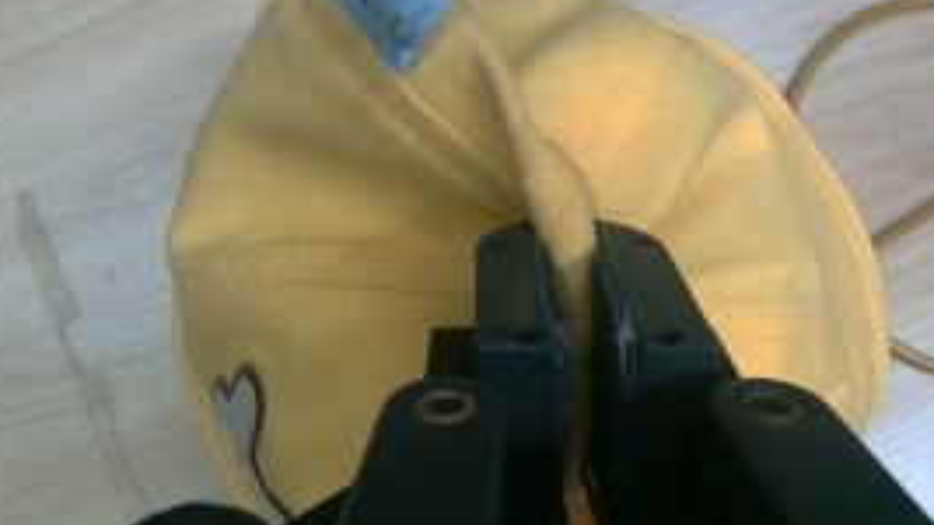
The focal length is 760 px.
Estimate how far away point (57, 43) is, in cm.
29.7
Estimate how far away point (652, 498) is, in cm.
8.3
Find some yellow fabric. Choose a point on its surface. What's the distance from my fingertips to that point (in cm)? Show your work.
Where the fingertips would meet: at (557, 313), depth: about 11.4 cm
Yellow fabric: at (571, 113), depth: about 14.0 cm
Ahead = object depth - fingertip depth = 14.0 - 11.4 = 2.6 cm
Right of the fingertips: about 0.5 cm
Down from the fingertips: about -3.5 cm
Straight-line distance = sqrt(ahead^2 + right^2 + down^2) = sqrt(2.6^2 + 0.5^2 + (-3.5)^2) = 4.4 cm
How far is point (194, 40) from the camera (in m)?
0.299
